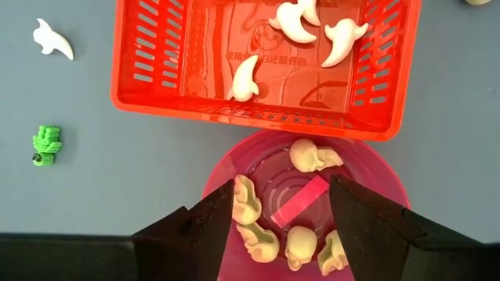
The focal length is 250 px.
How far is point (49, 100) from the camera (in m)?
0.214
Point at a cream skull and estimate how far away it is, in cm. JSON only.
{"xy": [302, 238], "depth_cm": 17.1}
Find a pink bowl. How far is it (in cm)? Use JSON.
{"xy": [258, 159], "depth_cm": 18.3}
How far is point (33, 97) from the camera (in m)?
0.217
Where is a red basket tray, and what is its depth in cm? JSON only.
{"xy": [186, 40], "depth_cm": 18.6}
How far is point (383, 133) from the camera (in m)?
0.117
